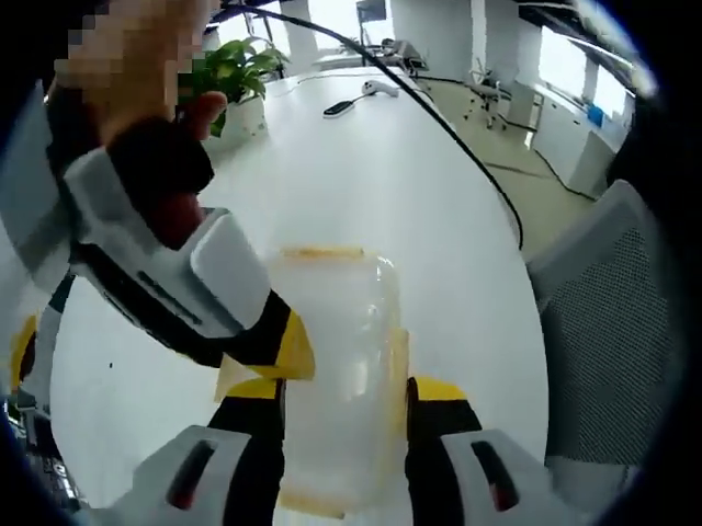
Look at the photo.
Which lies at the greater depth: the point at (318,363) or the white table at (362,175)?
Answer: The white table at (362,175).
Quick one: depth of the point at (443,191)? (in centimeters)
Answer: 29.6cm.
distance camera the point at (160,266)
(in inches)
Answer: 1.7in.
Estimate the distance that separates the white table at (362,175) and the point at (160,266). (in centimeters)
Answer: 33.2cm.
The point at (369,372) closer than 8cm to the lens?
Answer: Nope.
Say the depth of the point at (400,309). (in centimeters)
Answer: 21.3cm.
